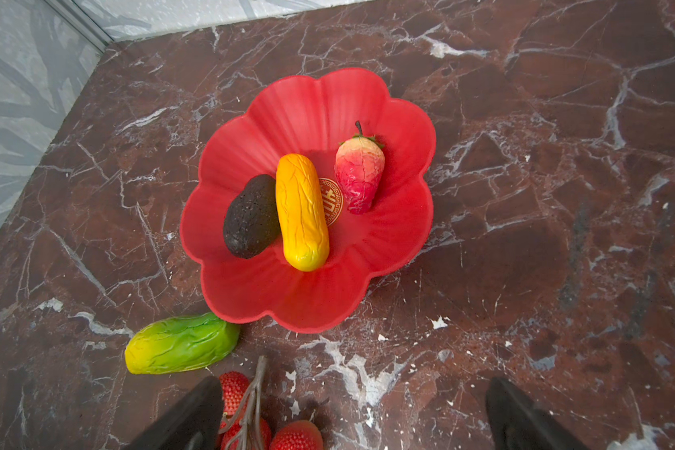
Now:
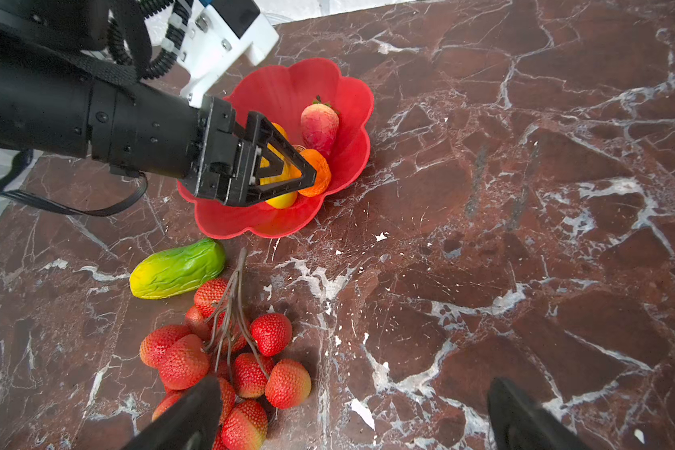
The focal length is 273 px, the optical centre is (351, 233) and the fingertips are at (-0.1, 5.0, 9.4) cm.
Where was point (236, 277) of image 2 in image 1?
[254, 386]
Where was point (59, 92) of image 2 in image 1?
out of view
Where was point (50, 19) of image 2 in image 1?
out of view
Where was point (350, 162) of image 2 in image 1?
[405, 227]
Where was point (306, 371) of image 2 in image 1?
out of view
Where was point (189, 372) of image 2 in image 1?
out of view
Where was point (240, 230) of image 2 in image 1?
[257, 314]
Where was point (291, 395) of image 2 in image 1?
out of view
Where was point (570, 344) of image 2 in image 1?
out of view
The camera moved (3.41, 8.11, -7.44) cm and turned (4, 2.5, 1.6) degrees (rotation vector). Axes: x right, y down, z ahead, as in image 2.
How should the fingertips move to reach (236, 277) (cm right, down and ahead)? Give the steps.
Match in image 1: (254, 386)
Lens distortion: small
With the camera's turn undone = (254, 386) rotated by (-4, -2.5, -1.6) degrees = (241, 418)
Shift in y = 418 - 277 = 141 px
Pixels from centre = 418 - 233 = 185 px
Depth = (focal length × move down - pixels from centre × move ahead) / shift = (273 × 8.11 - 185 × (-7.44)) / 141 = (2214.03 - (-1376.4)) / 141 = 3590.43 / 141 = 25.5 cm
Right of the camera ≈ -10.8 cm
Down from the camera ≈ 3.8 cm
Offset = (right, down, depth) - fingertips = (-10.8, 3.8, 25.5) - (-0.1, 5.0, 9.4) = (-10.7, -1.2, 16.1) cm
If I closed now, would that point be between the fingertips? no
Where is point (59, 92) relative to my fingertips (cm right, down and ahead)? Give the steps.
Match in image 1: out of view, so can't triangulate
Estimated depth ≈ 15.2 cm
Right of the camera ≈ -16.3 cm
Down from the camera ≈ -7.4 cm
Offset = (right, down, depth) - fingertips = (-16.3, -7.4, 15.2) - (-0.1, 5.0, 9.4) = (-16.2, -12.4, 5.8) cm
If I closed now, would that point be between the fingertips? no
